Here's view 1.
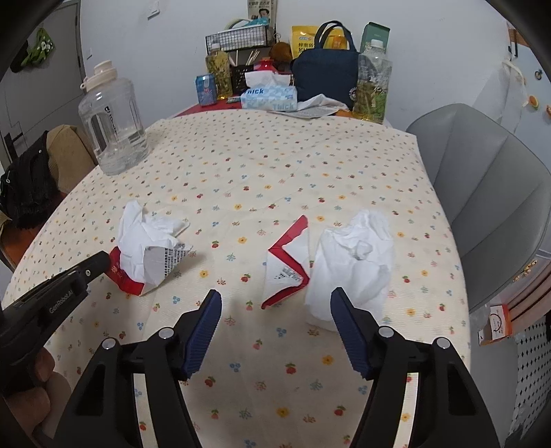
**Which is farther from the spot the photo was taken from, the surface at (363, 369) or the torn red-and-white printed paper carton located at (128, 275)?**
The torn red-and-white printed paper carton located at (128, 275).

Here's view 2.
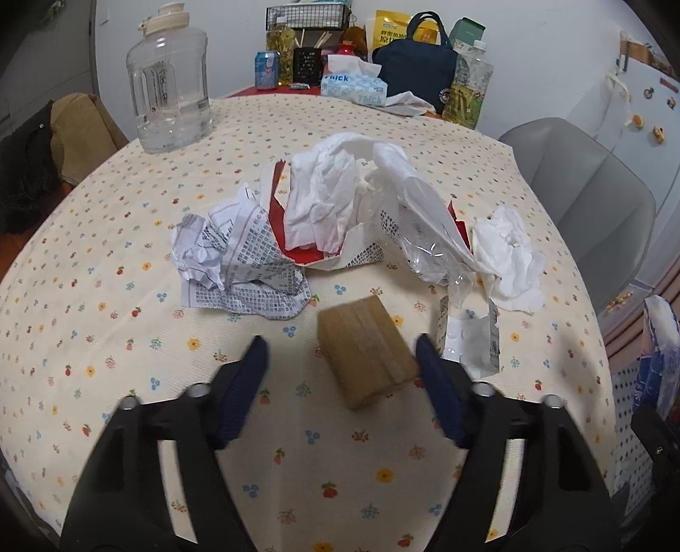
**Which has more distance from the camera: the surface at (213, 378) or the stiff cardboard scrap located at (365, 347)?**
The stiff cardboard scrap located at (365, 347).

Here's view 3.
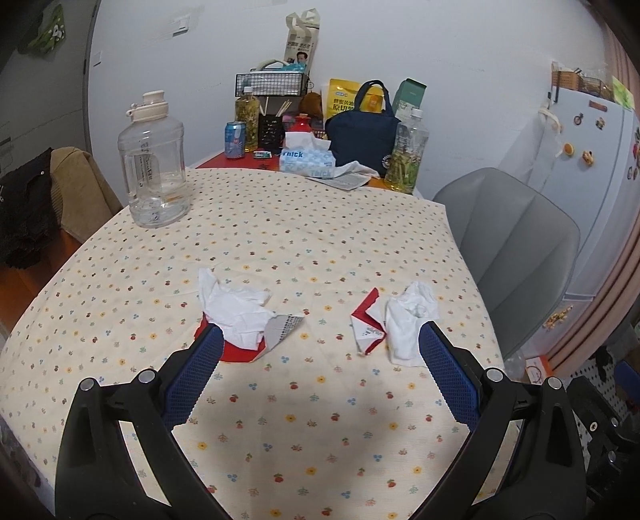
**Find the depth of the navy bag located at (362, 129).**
61.4 cm.

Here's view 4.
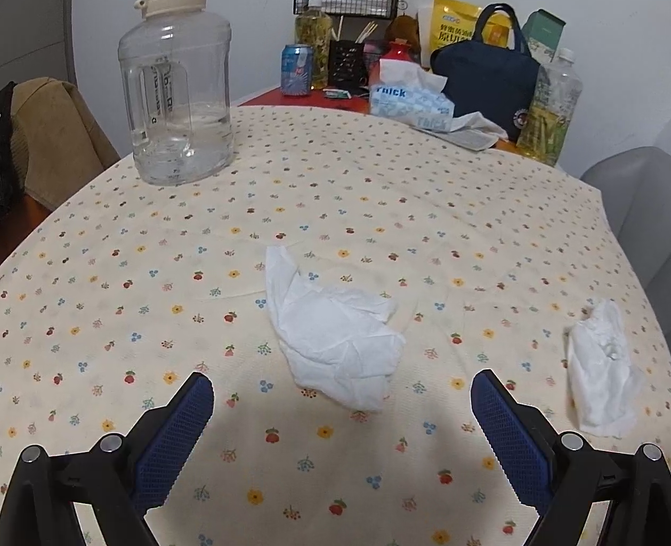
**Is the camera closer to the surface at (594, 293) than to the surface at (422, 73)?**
Yep.

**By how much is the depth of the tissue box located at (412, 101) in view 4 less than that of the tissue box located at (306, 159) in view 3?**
10.1 cm.

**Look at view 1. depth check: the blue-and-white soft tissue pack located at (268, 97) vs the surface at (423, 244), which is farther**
The blue-and-white soft tissue pack located at (268, 97).

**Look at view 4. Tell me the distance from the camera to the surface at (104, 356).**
15.9 cm.

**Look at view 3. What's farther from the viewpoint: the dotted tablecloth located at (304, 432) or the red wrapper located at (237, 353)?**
The red wrapper.

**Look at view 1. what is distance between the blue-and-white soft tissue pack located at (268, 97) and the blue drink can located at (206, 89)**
25.9 cm.

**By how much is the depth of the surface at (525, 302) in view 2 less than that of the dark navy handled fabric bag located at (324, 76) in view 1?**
28.6 cm.

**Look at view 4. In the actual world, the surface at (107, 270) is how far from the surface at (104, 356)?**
8.3 cm.

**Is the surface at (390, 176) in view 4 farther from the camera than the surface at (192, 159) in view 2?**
Yep.

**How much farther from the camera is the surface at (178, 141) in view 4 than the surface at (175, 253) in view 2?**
17.3 cm.

